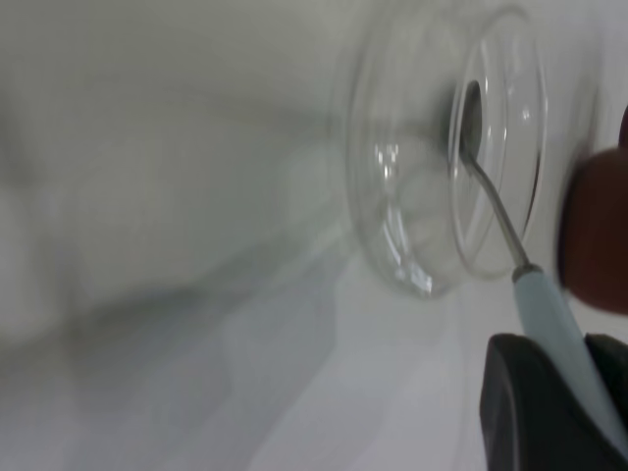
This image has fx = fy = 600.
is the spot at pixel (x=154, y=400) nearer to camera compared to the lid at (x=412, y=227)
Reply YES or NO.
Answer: YES
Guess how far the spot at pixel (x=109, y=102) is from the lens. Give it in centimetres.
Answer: ~10.1 cm
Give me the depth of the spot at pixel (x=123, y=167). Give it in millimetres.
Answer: ~104 mm
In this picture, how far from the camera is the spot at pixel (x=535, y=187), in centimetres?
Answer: ~28.1 cm
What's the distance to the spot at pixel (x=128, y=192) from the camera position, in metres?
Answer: ~0.106 m
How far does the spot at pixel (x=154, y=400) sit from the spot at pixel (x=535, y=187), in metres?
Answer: ~0.218 m
